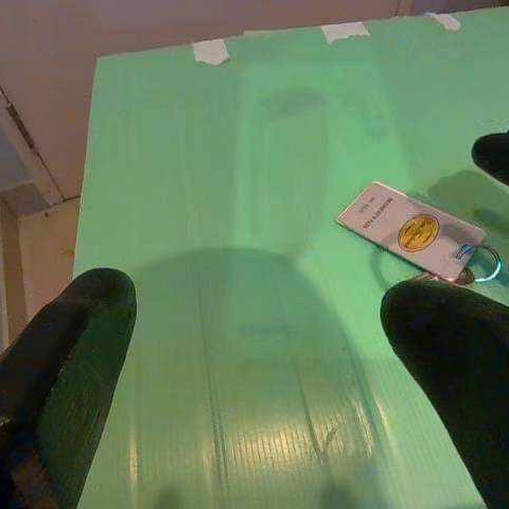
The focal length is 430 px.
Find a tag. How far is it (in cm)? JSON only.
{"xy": [410, 229], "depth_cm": 27.9}
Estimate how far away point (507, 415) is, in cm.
6.6
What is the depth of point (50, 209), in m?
0.97
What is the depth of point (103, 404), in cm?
8.1
